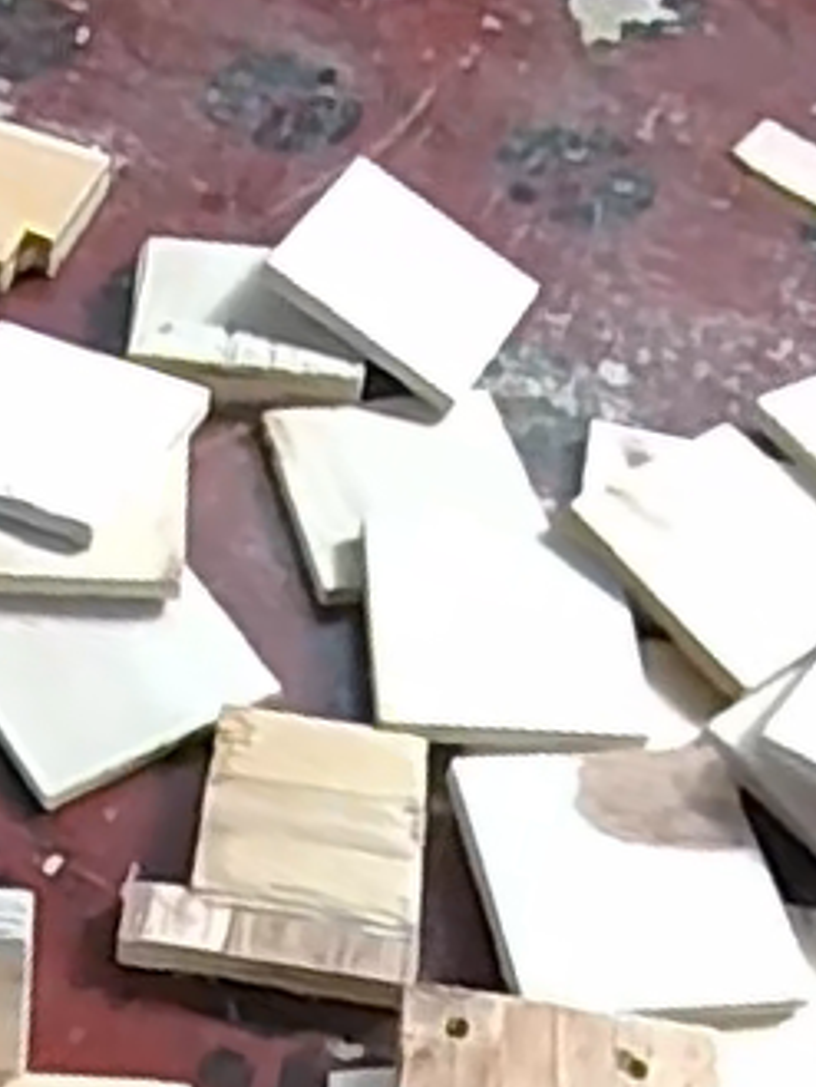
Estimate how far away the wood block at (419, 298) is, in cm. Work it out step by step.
Endpoints: (305, 212), (497, 355)
Real size ≈ 9.4 cm
Size in pixels = √((497 − 305)² + (355 − 212)²) = 239 px
Focal length ≈ 1900 px
Distance from the camera = focal length × real size / size in pixels = 1900 × 9.4 / 239 = 74.7 cm
